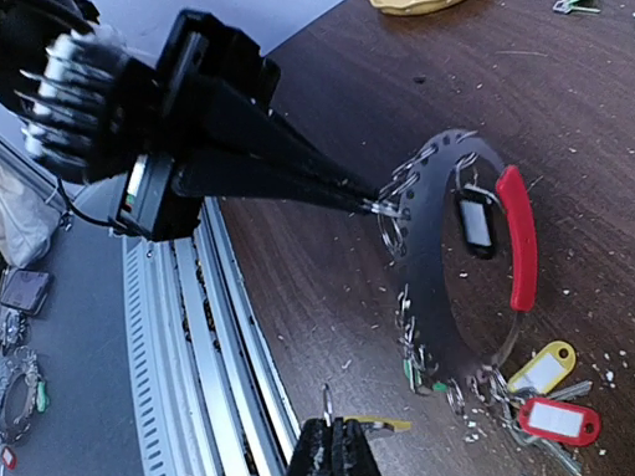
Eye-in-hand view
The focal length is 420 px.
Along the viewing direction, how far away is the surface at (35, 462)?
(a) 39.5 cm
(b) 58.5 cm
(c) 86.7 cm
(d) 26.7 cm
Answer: a
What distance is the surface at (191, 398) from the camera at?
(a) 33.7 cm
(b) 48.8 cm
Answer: a
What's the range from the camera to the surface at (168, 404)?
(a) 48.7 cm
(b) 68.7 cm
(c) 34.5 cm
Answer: c
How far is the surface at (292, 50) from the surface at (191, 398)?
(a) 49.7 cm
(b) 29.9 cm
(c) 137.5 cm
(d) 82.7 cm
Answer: a
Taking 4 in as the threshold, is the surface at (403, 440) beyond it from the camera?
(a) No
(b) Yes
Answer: b
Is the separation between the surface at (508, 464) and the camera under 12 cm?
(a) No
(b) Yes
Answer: a
